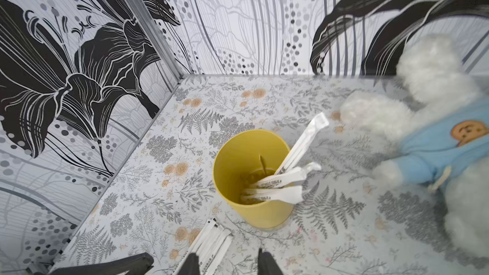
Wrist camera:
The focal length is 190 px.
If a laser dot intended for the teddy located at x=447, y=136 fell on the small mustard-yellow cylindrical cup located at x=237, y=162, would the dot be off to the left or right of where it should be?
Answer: left
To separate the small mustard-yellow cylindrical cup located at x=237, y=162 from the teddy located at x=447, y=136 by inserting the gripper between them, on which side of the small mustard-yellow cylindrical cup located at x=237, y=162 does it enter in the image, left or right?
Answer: right
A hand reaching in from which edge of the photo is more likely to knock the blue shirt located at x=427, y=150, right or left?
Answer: right
